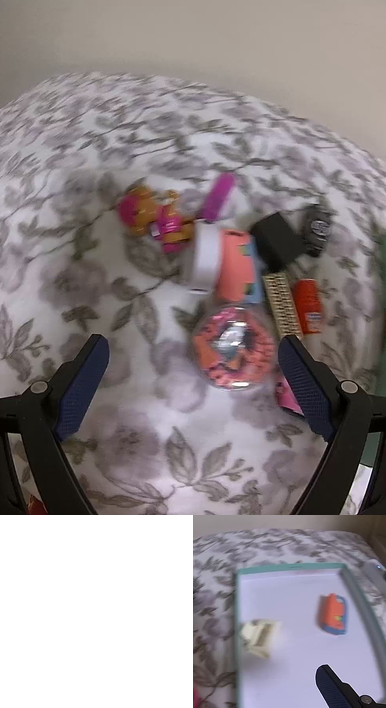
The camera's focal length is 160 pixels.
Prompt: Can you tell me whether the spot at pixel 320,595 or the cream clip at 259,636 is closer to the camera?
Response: cream clip at 259,636

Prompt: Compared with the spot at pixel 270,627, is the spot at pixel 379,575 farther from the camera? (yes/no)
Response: Yes.

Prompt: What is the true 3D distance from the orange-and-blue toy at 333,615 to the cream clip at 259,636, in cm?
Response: 11.9

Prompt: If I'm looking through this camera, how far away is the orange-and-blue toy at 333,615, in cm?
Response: 24.7

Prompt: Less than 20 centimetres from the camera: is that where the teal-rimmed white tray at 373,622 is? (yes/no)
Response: No.

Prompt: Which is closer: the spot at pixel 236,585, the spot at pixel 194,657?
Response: spot at pixel 194,657

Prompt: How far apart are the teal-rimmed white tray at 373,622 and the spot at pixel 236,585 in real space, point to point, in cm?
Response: 26.5

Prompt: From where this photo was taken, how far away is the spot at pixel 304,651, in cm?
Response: 23.0

